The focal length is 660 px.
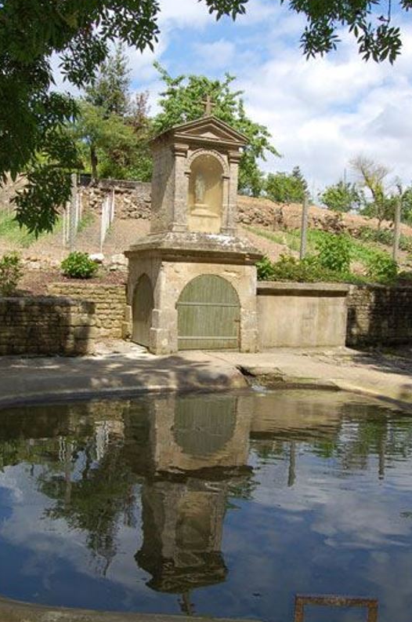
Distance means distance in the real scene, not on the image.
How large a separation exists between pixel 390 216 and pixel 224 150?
859 inches

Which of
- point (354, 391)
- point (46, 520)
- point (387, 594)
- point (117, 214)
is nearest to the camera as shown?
point (387, 594)

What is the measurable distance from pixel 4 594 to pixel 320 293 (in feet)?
41.3

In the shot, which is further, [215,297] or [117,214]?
[117,214]

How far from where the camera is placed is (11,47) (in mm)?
4352

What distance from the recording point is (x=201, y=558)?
178 inches

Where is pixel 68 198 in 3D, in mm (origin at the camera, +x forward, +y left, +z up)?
(5853, 1203, 978)

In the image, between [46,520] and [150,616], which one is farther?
[46,520]

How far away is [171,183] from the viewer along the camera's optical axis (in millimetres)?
13880

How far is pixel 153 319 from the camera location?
13.7 meters

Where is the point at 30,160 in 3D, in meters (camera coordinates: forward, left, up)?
(5.80, 1.51, 1.30)

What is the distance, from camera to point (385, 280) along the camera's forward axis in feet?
66.4

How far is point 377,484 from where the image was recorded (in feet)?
20.7

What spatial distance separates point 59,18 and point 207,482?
4044mm

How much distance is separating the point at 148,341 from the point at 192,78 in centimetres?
2082

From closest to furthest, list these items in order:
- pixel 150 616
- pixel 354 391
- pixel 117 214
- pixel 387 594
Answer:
1. pixel 150 616
2. pixel 387 594
3. pixel 354 391
4. pixel 117 214

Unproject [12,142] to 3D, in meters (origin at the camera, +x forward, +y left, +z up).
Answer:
(5.31, 1.53, 1.33)

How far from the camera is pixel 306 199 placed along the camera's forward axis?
20.6m

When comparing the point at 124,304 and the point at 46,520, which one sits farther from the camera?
the point at 124,304

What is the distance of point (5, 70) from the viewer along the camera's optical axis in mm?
5542

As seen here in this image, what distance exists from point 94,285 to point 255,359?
4.59 metres

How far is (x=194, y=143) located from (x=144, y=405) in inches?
261

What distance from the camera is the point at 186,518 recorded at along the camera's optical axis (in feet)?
17.1
